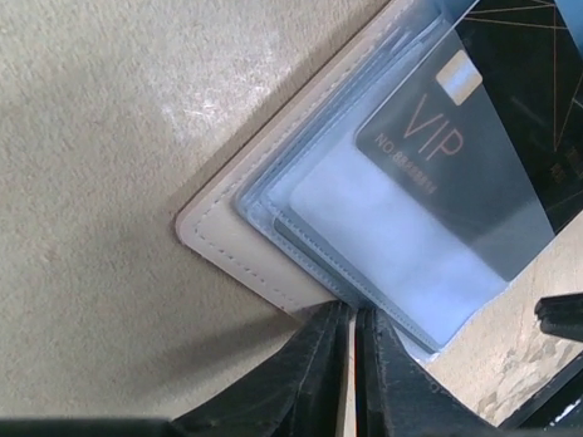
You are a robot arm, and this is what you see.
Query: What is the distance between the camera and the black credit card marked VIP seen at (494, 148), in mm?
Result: 132 millimeters
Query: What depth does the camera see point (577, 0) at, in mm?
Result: 135 millimeters
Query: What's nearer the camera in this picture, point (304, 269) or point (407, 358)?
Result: point (407, 358)
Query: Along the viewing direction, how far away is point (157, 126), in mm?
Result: 109 millimeters
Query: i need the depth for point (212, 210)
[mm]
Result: 119 millimeters
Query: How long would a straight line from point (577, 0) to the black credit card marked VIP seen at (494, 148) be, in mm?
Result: 48 millimeters
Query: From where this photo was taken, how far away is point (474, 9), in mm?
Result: 110 millimeters
